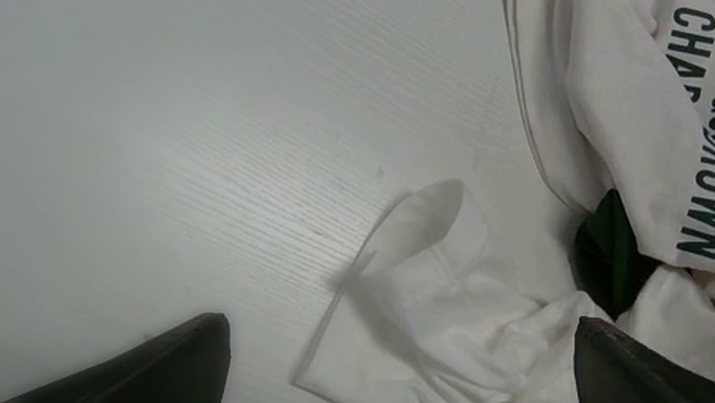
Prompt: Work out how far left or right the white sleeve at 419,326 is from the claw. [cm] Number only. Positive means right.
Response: 0.4

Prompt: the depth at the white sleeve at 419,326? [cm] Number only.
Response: 32.1

